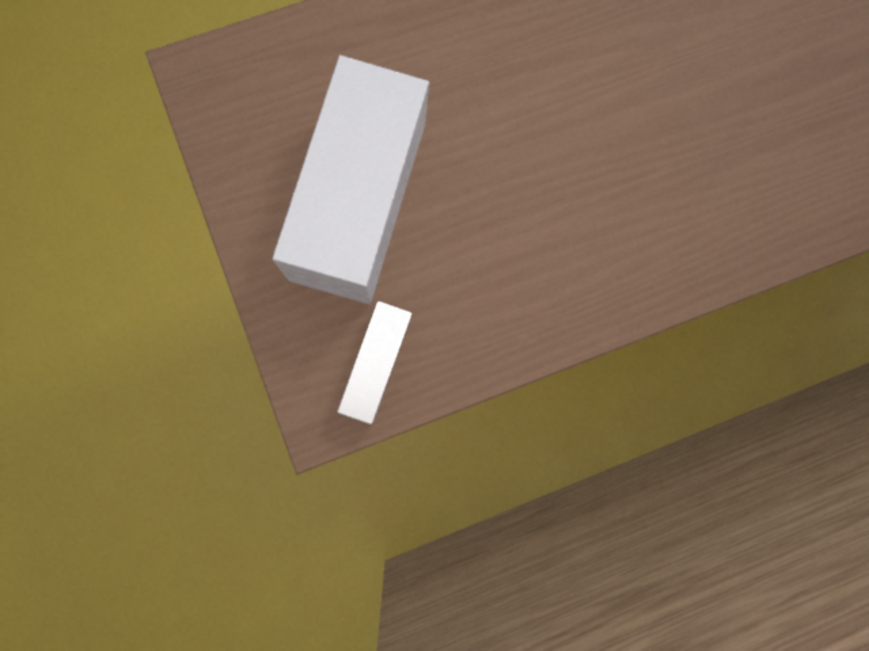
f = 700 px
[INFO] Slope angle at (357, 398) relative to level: 0 degrees
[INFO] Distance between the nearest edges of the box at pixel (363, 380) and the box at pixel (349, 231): 0.9 cm
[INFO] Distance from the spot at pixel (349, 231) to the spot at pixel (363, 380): 15.5 cm
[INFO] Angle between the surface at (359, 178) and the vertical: 90 degrees
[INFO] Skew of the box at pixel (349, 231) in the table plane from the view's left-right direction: 74 degrees
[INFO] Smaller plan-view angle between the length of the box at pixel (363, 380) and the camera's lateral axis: 71 degrees
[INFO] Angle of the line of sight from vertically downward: 9 degrees
